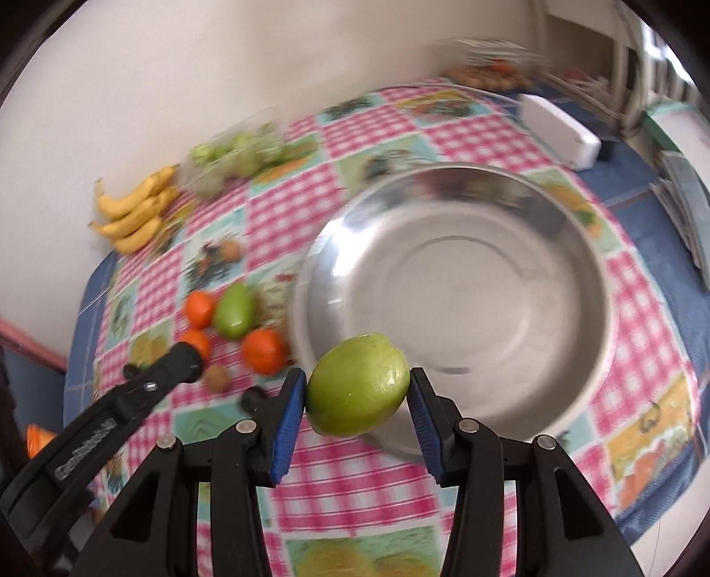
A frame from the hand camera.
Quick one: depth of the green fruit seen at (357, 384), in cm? 10.0 centimetres
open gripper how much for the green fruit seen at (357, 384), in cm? 4.8 centimetres
